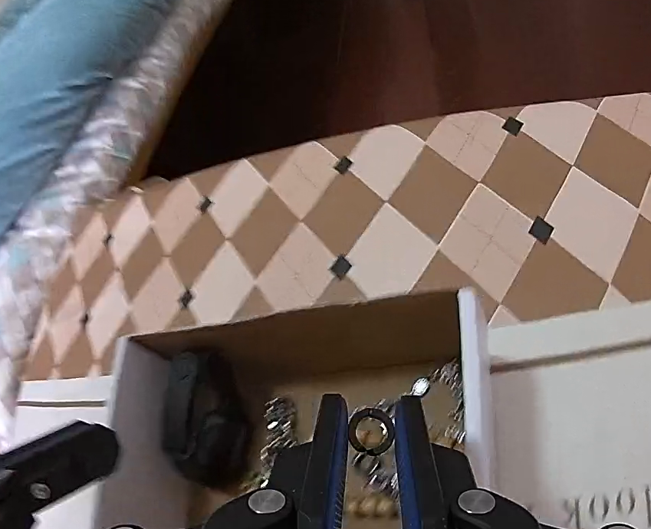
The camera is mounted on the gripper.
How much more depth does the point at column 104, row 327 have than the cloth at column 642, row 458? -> ~19.5 centimetres
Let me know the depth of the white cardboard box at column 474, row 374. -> ~15.3 centimetres
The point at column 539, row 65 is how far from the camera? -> ~93.4 centimetres
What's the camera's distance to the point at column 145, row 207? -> ~41.8 centimetres
